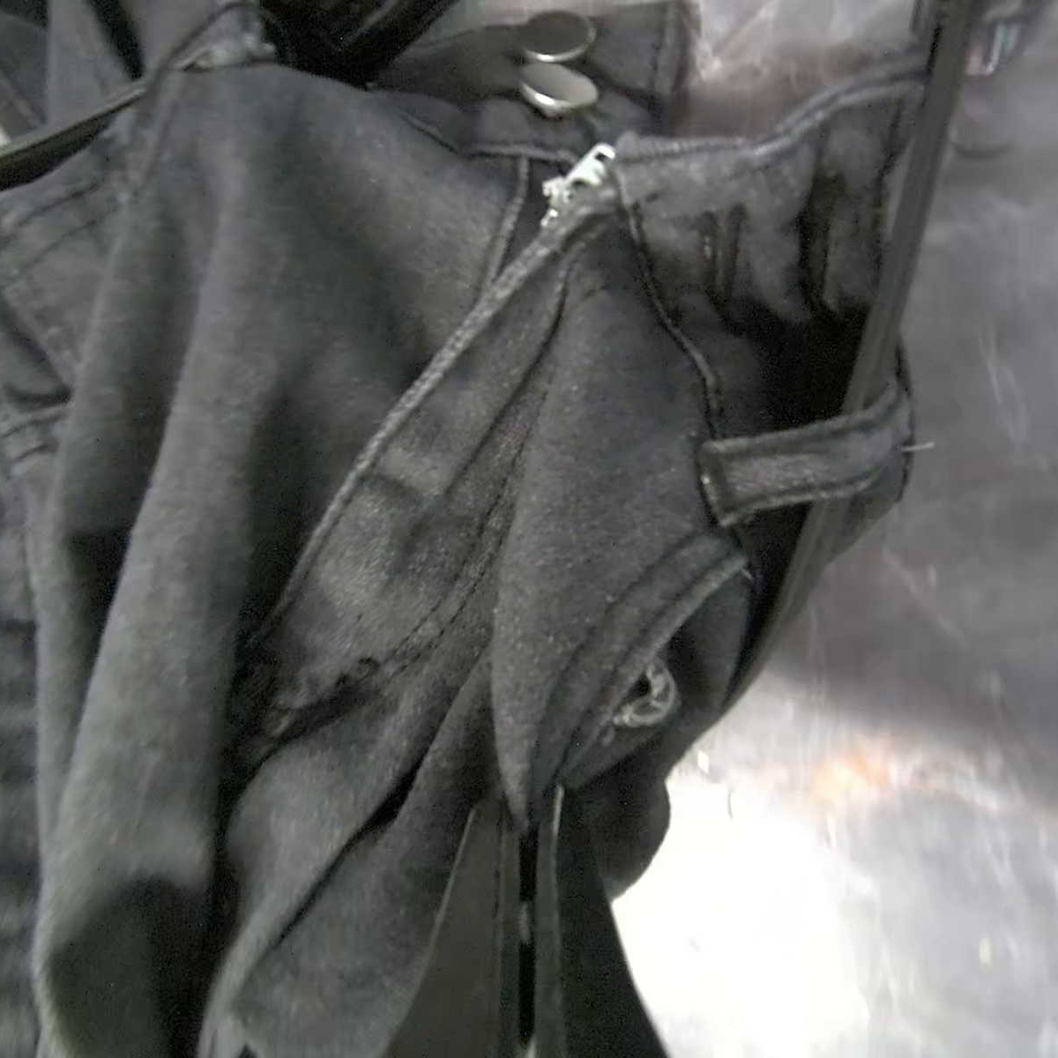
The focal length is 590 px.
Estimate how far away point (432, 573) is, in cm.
11.6
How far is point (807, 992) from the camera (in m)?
0.13
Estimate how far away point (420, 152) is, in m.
0.12
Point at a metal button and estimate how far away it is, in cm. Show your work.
Location: (559, 90)
Edge pixels: (520, 90), (598, 90)
Size in the image = 598 - 520 = 78 px
Actual size: about 1.7 cm
Depth = focal length * actual size / size in the image = 590 * 1.7 / 78 = 12.9 cm
